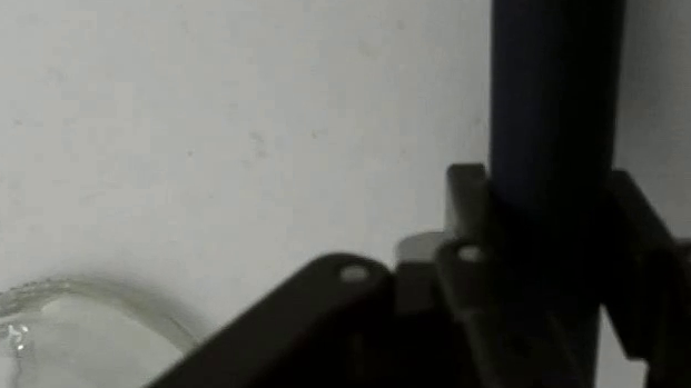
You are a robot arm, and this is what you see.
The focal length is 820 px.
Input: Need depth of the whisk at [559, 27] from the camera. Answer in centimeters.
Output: 13.5 centimetres.
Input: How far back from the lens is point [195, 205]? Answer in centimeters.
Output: 21.1 centimetres.
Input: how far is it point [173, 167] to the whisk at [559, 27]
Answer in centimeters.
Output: 10.8 centimetres.
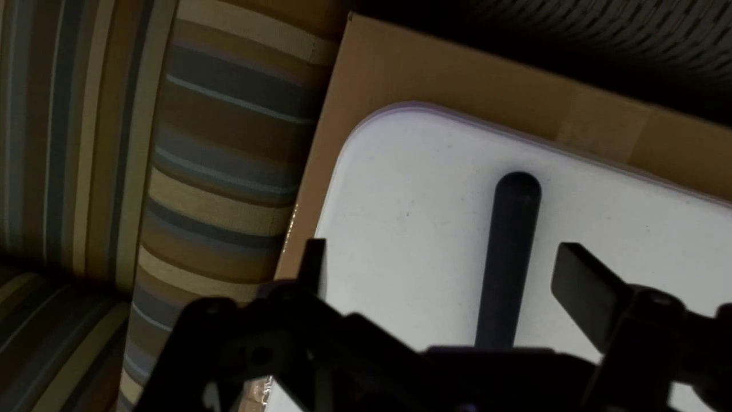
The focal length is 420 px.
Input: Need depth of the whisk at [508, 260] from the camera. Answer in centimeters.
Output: 23.9 centimetres.
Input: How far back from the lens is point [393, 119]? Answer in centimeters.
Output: 24.4 centimetres.
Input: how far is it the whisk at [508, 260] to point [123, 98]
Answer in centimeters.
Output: 50.4 centimetres.
